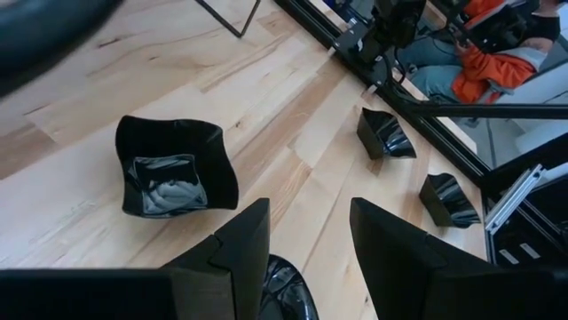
Input: Tell me the distance between the camera and the glossy black wavy-rimmed mini plate at column 453, row 212.
Options: 42.9 cm | 23.0 cm | 12.3 cm
Output: 42.9 cm
Input: Would the gripper have to move left or right to meet the glossy black wavy-rimmed mini plate at column 453, row 212?
Options: left | right
Output: right
